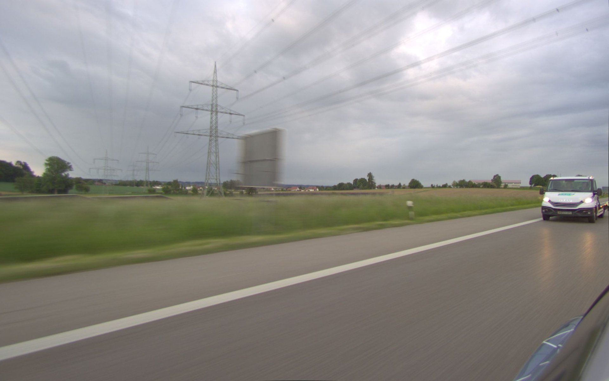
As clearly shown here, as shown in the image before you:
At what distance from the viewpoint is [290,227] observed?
450 inches

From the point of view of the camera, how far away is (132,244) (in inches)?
327

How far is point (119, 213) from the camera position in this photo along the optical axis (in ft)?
33.8

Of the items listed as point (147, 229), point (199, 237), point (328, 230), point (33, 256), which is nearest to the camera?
point (33, 256)

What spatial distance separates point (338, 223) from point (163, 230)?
7361 millimetres

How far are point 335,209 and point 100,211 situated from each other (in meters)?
10.1

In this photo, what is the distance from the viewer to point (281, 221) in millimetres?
12018

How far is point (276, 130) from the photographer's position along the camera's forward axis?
11231 mm

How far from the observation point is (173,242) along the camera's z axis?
891cm

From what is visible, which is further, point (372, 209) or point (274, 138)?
point (372, 209)

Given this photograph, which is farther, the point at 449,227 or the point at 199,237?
the point at 449,227

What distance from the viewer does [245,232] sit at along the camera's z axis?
1041 cm

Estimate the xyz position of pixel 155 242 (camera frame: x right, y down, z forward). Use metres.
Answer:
(-4.01, 1.48, 8.75)

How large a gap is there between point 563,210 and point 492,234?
7.69 m

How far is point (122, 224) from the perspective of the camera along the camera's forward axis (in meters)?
8.28

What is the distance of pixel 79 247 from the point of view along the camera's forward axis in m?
7.66

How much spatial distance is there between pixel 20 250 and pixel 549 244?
12.9m

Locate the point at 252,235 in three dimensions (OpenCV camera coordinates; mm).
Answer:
(-1580, 1525, 10245)

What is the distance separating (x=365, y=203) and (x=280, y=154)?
771 centimetres

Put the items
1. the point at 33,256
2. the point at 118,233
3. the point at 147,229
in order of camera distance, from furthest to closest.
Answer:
1. the point at 147,229
2. the point at 118,233
3. the point at 33,256

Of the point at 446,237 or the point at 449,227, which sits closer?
the point at 446,237

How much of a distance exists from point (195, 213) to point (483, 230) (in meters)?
10.4

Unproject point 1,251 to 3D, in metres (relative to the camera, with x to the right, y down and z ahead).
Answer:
(-6.28, 1.30, 6.62)
